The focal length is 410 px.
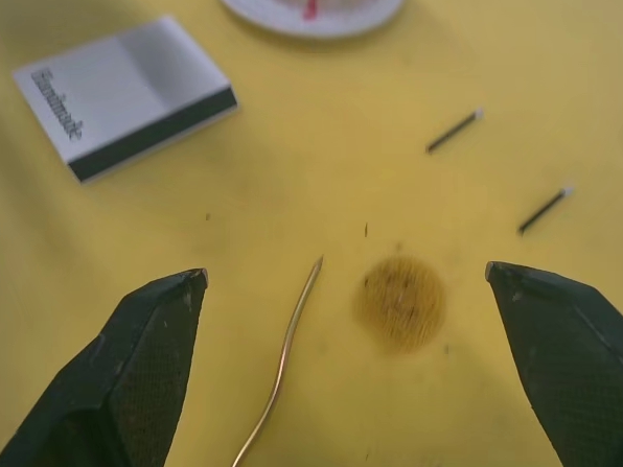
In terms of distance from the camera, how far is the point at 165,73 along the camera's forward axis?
20.6 cm

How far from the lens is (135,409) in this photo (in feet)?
0.212

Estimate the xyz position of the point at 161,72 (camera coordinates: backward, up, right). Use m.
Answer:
(-0.206, 0.081, -0.076)

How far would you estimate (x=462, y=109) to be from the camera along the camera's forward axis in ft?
0.737

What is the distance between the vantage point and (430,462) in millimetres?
143

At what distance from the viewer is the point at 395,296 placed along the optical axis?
6.77 inches

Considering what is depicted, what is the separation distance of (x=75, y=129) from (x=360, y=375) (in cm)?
16.4

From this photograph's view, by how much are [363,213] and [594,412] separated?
0.428 feet

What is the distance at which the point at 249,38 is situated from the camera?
0.775 ft

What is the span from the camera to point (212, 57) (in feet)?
0.745

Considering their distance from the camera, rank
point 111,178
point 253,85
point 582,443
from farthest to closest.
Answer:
1. point 253,85
2. point 111,178
3. point 582,443

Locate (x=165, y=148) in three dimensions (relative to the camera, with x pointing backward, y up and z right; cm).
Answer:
(-19.8, 4.1, -7.1)

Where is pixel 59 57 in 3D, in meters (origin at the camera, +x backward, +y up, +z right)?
(-0.203, 0.088, -0.127)

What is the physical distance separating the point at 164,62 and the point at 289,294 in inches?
5.41

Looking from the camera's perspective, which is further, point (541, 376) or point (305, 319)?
point (305, 319)

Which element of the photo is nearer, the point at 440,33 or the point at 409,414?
the point at 409,414

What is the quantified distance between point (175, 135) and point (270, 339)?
0.358 feet

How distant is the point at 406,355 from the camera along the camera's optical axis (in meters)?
0.161

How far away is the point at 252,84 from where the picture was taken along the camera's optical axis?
0.221 meters

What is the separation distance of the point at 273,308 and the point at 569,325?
11.2 centimetres

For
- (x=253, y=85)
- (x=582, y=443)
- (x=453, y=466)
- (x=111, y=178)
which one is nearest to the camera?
(x=582, y=443)

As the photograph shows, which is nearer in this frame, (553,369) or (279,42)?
(553,369)

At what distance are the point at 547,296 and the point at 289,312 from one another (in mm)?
104
